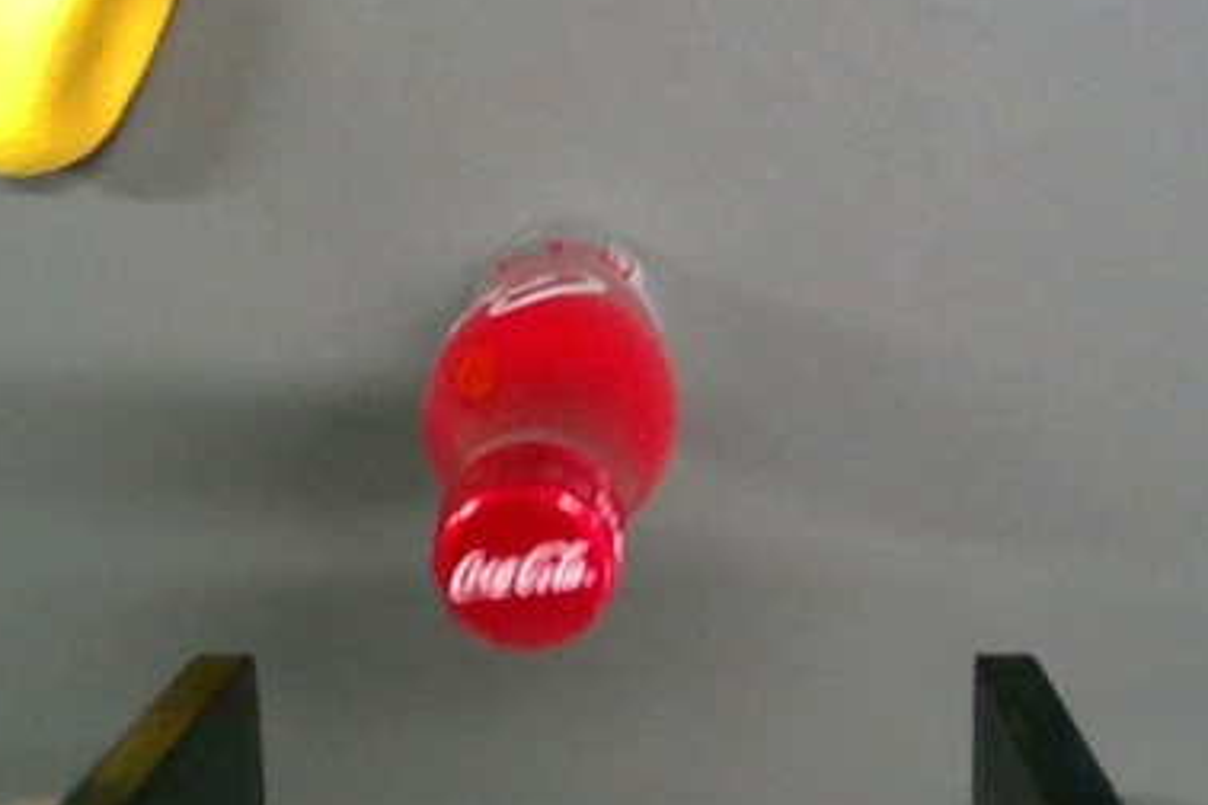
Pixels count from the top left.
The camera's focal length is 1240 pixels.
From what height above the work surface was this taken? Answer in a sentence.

The camera is at 34.6 cm.

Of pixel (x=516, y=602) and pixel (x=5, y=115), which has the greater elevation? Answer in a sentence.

It's pixel (x=516, y=602).

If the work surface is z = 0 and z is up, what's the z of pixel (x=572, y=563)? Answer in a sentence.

It's 18.2 cm up.

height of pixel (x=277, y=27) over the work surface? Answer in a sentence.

It's 0.0 cm up.

